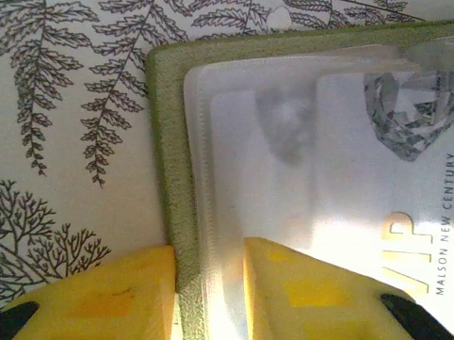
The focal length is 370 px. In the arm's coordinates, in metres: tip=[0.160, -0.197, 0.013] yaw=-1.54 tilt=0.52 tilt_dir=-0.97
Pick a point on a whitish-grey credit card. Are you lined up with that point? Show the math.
Whitish-grey credit card: at (348, 180)
Spot straight below the gripper: (206, 256)
Offset right in the picture: about 0.041 m
Offset up in the picture: about 0.017 m
Picture right, in the arm's axes = (cos(yaw), sin(yaw)) = (cos(-1.54), sin(-1.54)) = (0.031, -1.000)
Picture up, in the arm's axes = (-sin(yaw), cos(yaw)) = (1.000, 0.031)
Move = offset right * picture right + offset up * picture up = 0.041 * (0.031, -1.000) + 0.017 * (1.000, 0.031) = (0.018, -0.040) m
New position = tip + move = (0.160, -0.197) + (0.018, -0.040) = (0.178, -0.237) m
Distance to move = sqrt(0.018^2 + (-0.040)^2) = 0.044 m
Lined up (within 0.02 m)? 0.044 >= 0.02, so no
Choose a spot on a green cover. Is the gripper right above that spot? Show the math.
Green cover: at (168, 133)
Spot straight below the gripper: (206, 256)
Offset right in the picture: about -0.009 m
Offset up in the picture: about 0.033 m
Picture right, in the arm's axes = (cos(yaw), sin(yaw)) = (cos(-1.54), sin(-1.54)) = (0.031, -1.000)
Picture up, in the arm's axes = (-sin(yaw), cos(yaw)) = (1.000, 0.031)
Move = offset right * picture right + offset up * picture up = -0.009 * (0.031, -1.000) + 0.033 * (1.000, 0.031) = (0.033, 0.010) m
New position = tip + move = (0.160, -0.197) + (0.033, 0.010) = (0.193, -0.187) m
Distance to move = sqrt(0.033^2 + 0.010^2) = 0.034 m
Lined up (within 0.02 m)? 0.034 >= 0.02, so no
